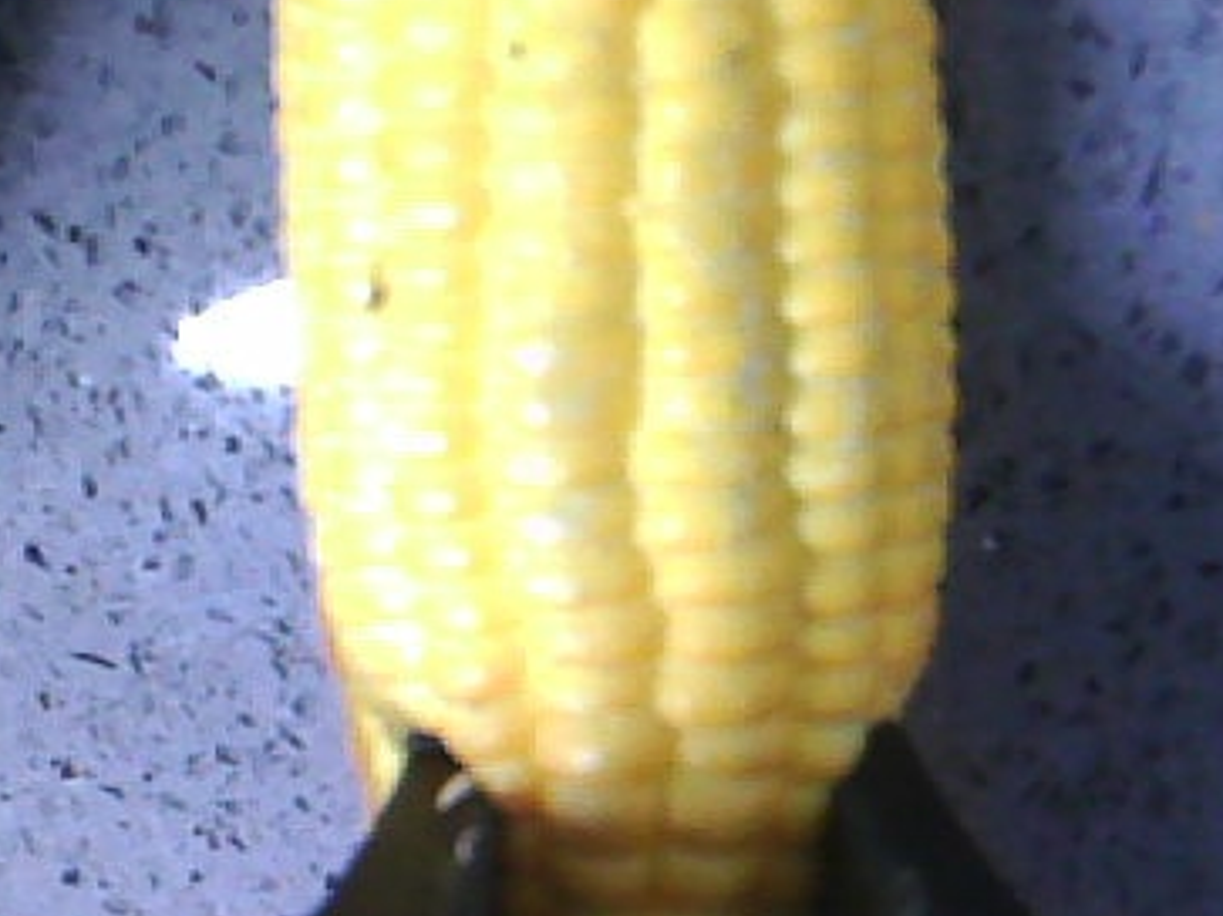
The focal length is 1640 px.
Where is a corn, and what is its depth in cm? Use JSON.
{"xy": [604, 18], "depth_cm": 8.8}
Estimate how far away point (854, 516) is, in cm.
9.3
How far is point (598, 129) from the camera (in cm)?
8.9
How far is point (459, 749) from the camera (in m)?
0.096
